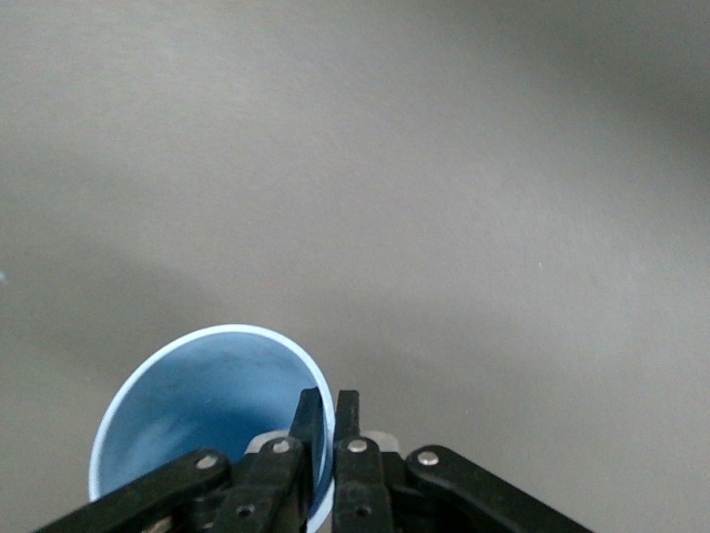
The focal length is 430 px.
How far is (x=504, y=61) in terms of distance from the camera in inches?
10.85

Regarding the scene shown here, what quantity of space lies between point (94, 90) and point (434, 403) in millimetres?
308

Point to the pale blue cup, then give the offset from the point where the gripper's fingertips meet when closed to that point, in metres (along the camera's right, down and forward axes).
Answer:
(200, 411), offset (-0.060, 0.000, 0.026)

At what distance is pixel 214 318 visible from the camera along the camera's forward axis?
29.6 centimetres

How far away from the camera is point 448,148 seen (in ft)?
0.932

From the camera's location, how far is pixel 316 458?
138mm

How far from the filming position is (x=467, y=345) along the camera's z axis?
312 mm

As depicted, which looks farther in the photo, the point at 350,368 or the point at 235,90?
the point at 350,368

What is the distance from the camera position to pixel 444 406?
12.61 inches

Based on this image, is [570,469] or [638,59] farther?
[570,469]

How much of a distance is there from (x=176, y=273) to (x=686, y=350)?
0.378m

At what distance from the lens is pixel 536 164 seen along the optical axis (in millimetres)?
290

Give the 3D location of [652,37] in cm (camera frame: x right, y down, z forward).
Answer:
(19.2, -15.2, 27.8)

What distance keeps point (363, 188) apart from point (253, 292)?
0.103 m

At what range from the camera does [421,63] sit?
272 mm

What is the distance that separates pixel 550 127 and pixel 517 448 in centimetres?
23.8

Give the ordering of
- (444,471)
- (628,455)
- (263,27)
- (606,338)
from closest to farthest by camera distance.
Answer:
1. (444,471)
2. (263,27)
3. (606,338)
4. (628,455)

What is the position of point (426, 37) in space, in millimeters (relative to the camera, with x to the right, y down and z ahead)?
(43, -148, 269)
